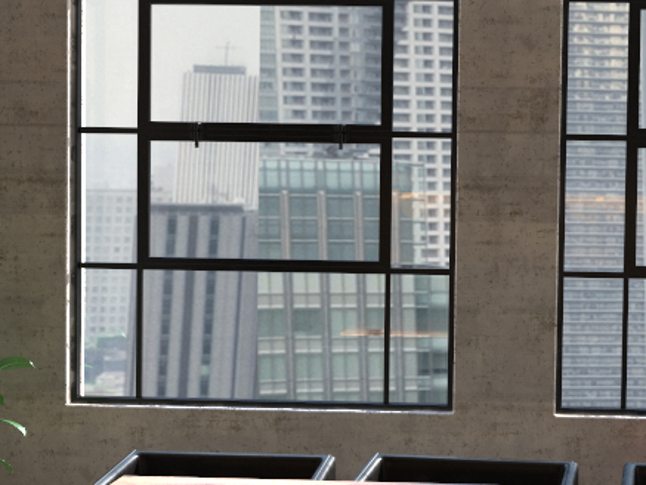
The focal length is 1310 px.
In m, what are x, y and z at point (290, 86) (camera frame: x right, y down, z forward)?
(-0.14, -0.71, 6.08)

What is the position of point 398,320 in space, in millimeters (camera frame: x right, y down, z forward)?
(348, 357, 6034)

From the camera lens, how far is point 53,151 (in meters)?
6.20

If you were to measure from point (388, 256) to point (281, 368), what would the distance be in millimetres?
720

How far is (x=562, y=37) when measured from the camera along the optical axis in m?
5.84

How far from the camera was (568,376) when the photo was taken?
19.4 ft

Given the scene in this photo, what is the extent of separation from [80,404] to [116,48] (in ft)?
5.41

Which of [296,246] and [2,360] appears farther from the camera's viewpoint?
[296,246]

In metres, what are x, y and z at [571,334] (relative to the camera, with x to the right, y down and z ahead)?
(1.13, 0.42, 5.90)

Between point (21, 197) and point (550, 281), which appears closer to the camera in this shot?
point (550, 281)

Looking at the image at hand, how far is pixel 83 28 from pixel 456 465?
298cm

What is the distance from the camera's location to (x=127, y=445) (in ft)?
20.3

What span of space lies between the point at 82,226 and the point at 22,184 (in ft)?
1.06

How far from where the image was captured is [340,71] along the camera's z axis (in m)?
6.04

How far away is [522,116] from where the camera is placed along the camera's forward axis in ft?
19.2

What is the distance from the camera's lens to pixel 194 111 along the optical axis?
616 centimetres

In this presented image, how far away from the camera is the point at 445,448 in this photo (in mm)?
5947

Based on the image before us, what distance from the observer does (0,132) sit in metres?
6.23

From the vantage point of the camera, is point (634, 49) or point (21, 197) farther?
point (21, 197)

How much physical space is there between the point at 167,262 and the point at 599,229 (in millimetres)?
1993

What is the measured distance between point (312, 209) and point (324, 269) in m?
0.28
